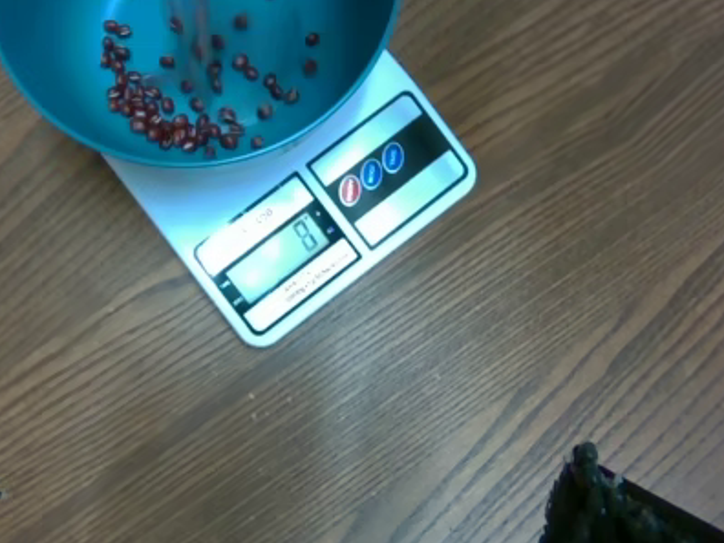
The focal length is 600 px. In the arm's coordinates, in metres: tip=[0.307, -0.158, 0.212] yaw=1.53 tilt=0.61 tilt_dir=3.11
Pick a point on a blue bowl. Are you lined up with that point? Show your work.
Blue bowl: at (55, 21)
Going straight down, the gripper lands at: (279, 407)
Offset right in the image ≈ -0.105 m
Offset up in the image ≈ 0.179 m
Image right, in the arm's axes = (cos(yaw), sin(yaw)) = (cos(1.53), sin(1.53)) = (0.041, 0.999)
Image up, in the arm's axes = (-sin(yaw), cos(yaw)) = (-0.999, 0.041)
Move = offset right · image right + offset up · image up = -0.105 · (0.041, 0.999) + 0.179 · (-0.999, 0.041) = (-0.183, -0.098) m
New position = tip + move = (0.307, -0.158) + (-0.183, -0.098) = (0.124, -0.256) m
Length of the move = √((-0.183)² + (-0.098)²) = 0.208 m
Lined up (within 0.02 m)? 0.208 ≥ 0.02, so no
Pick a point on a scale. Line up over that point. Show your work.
Scale: at (311, 238)
Going straight down, the gripper lands at: (279, 407)
Offset right in the image ≈ 0.017 m
Offset up in the image ≈ 0.086 m
Image right, in the arm's axes = (cos(yaw), sin(yaw)) = (cos(1.53), sin(1.53)) = (0.041, 0.999)
Image up, in the arm's axes = (-sin(yaw), cos(yaw)) = (-0.999, 0.041)
Move = offset right · image right + offset up · image up = 0.017 · (0.041, 0.999) + 0.086 · (-0.999, 0.041) = (-0.085, 0.021) m
New position = tip + move = (0.307, -0.158) + (-0.085, 0.021) = (0.222, -0.137) m
Length of the move = √((-0.085)² + 0.021²) = 0.088 m
Lined up before the move (within 0.02 m)? 0.088 ≥ 0.02, so no
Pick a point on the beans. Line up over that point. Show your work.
Beans: at (170, 103)
Going straight down, the gripper lands at: (279, 407)
Offset right in the image ≈ -0.055 m
Offset up in the image ≈ 0.150 m
Image right, in the arm's axes = (cos(yaw), sin(yaw)) = (cos(1.53), sin(1.53)) = (0.041, 0.999)
Image up, in the arm's axes = (-sin(yaw), cos(yaw)) = (-0.999, 0.041)
Move = offset right · image right + offset up · image up = -0.055 · (0.041, 0.999) + 0.150 · (-0.999, 0.041) = (-0.152, -0.049) m
New position = tip + move = (0.307, -0.158) + (-0.152, -0.049) = (0.155, -0.207) m
Length of the move = √((-0.152)² + (-0.049)²) = 0.160 m
Lined up before the move (within 0.02 m)? 0.160 ≥ 0.02, so no
